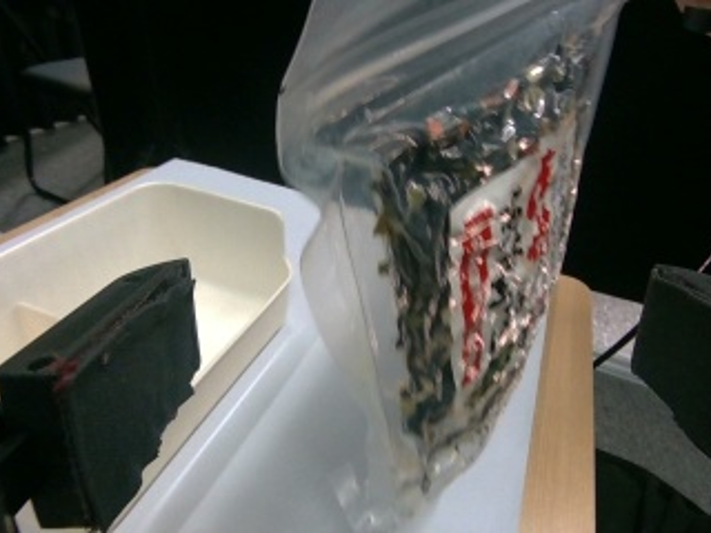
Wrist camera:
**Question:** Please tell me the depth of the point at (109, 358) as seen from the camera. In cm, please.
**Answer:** 6.8

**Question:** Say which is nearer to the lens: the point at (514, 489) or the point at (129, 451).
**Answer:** point at (129, 451)

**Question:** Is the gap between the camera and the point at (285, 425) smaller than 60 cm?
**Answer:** yes

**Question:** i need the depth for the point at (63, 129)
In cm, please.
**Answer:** 239.6

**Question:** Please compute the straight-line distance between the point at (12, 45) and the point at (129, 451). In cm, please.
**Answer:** 242.2

